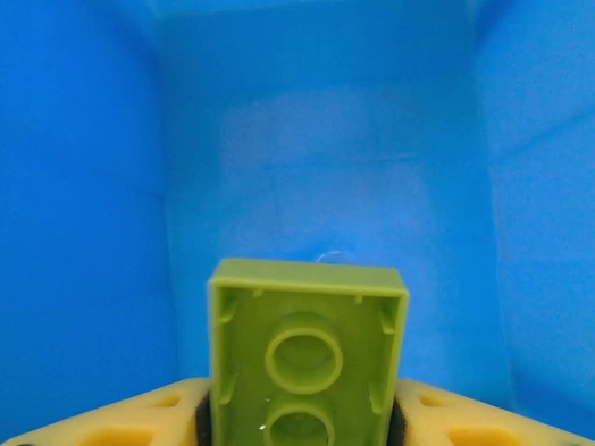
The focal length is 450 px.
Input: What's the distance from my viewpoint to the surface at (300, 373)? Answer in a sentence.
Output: It's about 7.9 centimeters away.
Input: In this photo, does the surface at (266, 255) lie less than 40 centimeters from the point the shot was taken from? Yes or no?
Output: Yes
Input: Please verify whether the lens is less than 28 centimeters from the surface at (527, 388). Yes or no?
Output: Yes
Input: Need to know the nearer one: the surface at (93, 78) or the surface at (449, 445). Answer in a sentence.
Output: That's the surface at (449, 445).
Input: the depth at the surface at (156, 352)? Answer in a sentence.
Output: Its depth is about 14.9 centimeters.
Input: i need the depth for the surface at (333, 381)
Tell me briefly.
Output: 7.6 centimeters.
